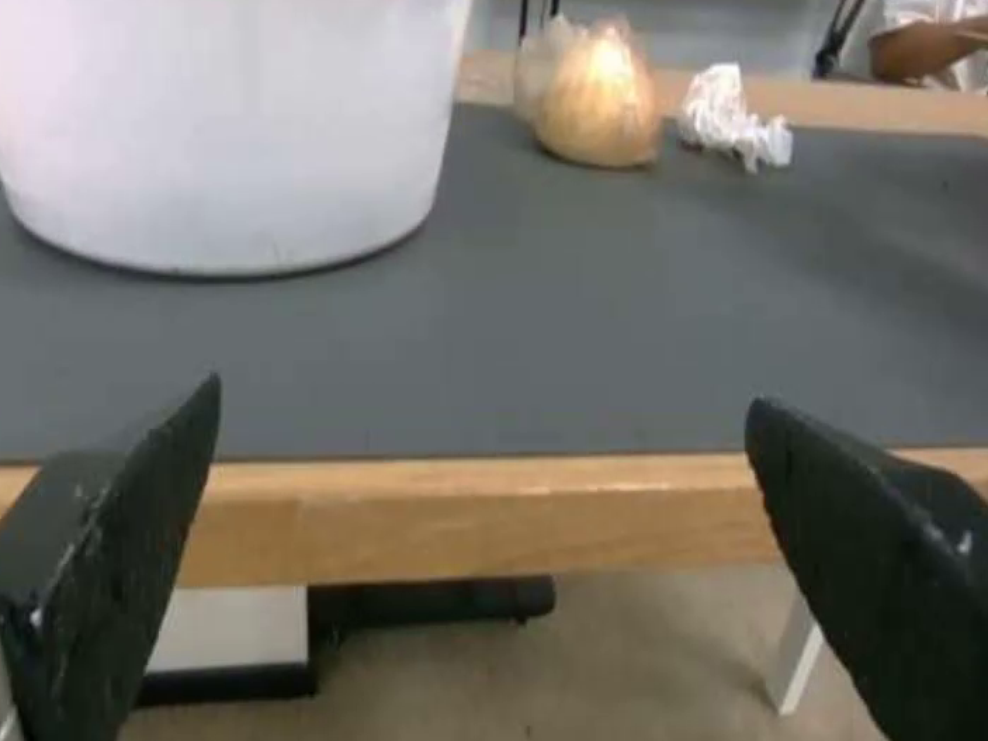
Can you estimate how far the white tissue at (717,120) is from the white round plastic bowl at (215,92), in metres? Number only.
Answer:
0.364
To pick up the beige plastic-wrapped ball at (599,110), how wide is it across, in metres? Number only.
Answer:
0.072
At what distance from the camera does the beige plastic-wrapped ball at (599,110) appear, in metres? Number only.
Answer:
0.409
Please tell me whether the white tissue or the white round plastic bowl is farther from the camera.
Answer:
white tissue
